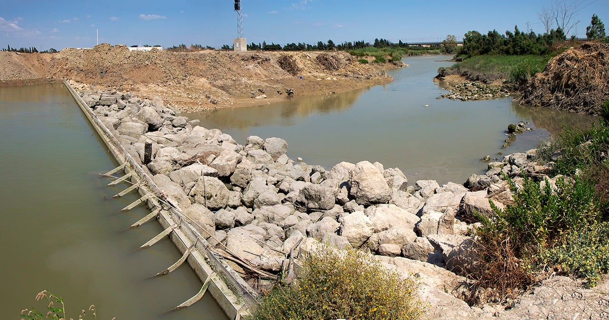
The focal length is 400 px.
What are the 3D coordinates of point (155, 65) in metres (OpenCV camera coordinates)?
(-10.63, -6.69, 28.56)

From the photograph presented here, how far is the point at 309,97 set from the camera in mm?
28109

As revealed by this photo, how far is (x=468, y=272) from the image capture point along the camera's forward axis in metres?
4.60

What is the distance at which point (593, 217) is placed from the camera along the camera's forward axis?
172 inches

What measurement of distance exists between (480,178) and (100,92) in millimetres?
21655

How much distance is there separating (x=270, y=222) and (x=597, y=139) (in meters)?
7.06

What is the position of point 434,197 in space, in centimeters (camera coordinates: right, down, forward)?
(242, 70, 746)

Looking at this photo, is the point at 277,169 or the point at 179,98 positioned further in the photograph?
the point at 179,98

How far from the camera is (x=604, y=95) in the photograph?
62.2 feet

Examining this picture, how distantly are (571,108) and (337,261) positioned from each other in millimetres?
21890

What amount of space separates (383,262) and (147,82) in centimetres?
2485

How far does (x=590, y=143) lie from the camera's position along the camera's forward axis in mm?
9375

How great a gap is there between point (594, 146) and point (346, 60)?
36.6 metres

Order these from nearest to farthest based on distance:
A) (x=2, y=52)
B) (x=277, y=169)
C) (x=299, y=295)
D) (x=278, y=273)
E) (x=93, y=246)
1. (x=299, y=295)
2. (x=278, y=273)
3. (x=93, y=246)
4. (x=277, y=169)
5. (x=2, y=52)

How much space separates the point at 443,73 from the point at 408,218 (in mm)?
36185

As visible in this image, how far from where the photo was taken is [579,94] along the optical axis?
2038cm

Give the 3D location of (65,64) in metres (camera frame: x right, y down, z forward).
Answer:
(-20.18, -8.05, 33.84)

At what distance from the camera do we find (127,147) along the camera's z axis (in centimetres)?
1162

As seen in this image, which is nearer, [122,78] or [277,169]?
[277,169]

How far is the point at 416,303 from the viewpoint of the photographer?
355 centimetres

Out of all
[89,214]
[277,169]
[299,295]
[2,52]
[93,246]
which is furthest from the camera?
[2,52]

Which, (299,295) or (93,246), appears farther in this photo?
(93,246)

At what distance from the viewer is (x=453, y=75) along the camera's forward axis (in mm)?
39469
